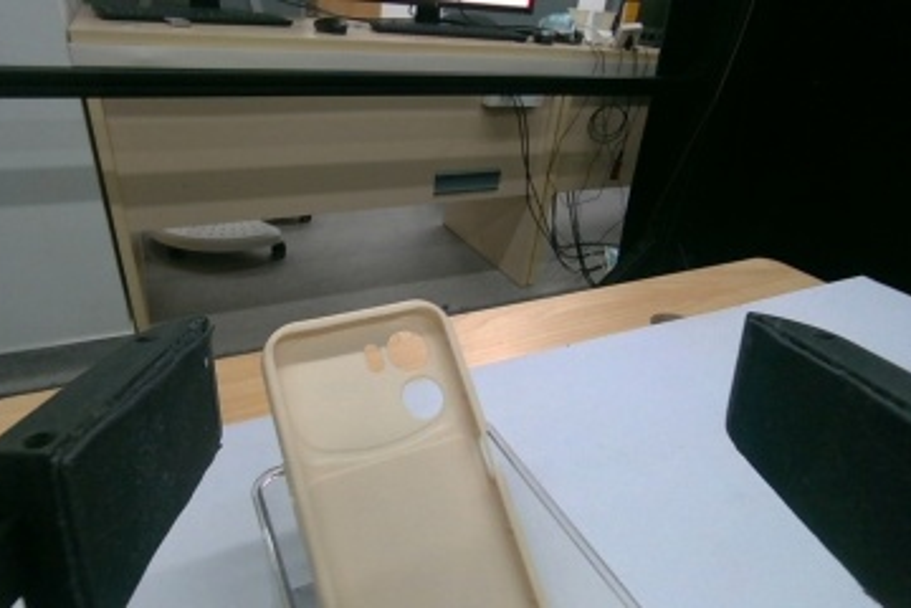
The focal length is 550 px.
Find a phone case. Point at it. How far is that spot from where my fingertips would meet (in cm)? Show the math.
Where the fingertips would meet: at (463, 340), depth ≈ 11.4 cm
Phone case: at (413, 535), depth ≈ 20.9 cm
Forward = object depth - fingertip depth = 20.9 - 11.4 = 9.5 cm
Right of the fingertips ≈ -1.1 cm
Down from the fingertips ≈ 8.1 cm
Total distance = √(forward² + right² + down²) = √(9.5² + (-1.1)² + 8.1²) = 12.5 cm
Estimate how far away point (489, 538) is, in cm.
21.6
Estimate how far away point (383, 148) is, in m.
1.410
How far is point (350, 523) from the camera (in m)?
0.203
